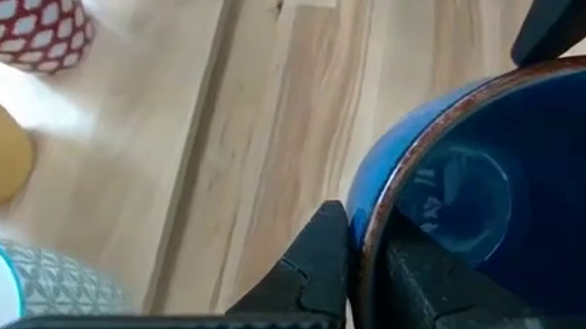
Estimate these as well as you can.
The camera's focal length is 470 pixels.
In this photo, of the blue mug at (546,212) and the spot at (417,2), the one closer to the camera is the blue mug at (546,212).
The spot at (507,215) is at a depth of 151 mm.
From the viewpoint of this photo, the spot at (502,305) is 62 mm away.
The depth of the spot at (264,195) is 343 mm.
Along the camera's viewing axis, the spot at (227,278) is 331 mm out.
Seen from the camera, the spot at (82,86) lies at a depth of 345 mm.
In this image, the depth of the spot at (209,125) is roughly 368 mm.
